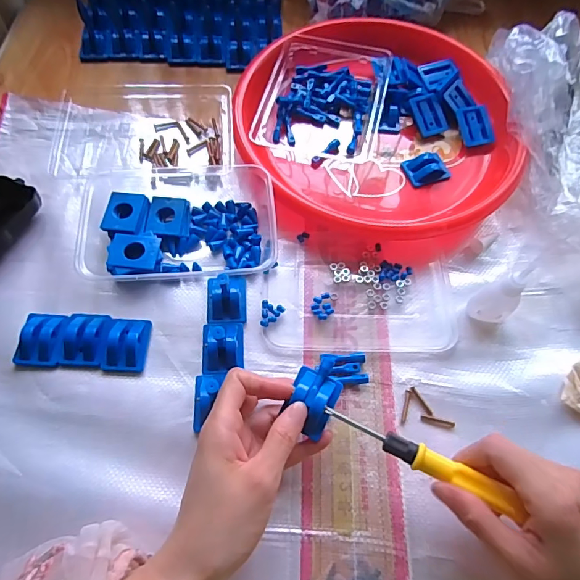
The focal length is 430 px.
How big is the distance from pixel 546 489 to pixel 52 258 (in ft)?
1.370

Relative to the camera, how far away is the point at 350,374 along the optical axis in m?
0.351

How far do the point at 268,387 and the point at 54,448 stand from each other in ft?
0.546

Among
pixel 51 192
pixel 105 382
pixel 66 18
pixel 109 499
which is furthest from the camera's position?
pixel 66 18

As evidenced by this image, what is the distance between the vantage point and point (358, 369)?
35.2 cm

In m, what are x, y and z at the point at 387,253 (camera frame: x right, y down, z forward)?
(0.091, -0.034, 0.401)

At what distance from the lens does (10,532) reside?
0.293 metres

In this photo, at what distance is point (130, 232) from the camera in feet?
1.258

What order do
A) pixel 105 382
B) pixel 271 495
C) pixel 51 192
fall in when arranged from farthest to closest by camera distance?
pixel 51 192, pixel 105 382, pixel 271 495

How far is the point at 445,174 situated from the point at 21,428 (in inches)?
17.61

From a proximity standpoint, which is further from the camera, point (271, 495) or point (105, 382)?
point (105, 382)

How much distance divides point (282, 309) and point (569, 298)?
26.5 cm

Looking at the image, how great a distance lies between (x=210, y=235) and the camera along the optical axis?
1.331ft

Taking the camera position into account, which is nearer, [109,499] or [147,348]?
[109,499]

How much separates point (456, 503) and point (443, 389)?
0.104 metres

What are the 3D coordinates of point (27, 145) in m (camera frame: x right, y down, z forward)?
(-0.280, -0.154, 0.458)

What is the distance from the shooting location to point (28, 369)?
13.67 inches

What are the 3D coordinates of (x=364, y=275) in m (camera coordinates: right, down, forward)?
(0.068, -0.013, 0.390)

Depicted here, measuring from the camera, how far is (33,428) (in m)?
0.323

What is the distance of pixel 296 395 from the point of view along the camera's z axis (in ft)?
0.987

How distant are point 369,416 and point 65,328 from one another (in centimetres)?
25.7

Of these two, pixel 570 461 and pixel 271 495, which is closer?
pixel 271 495

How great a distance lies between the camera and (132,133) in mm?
466
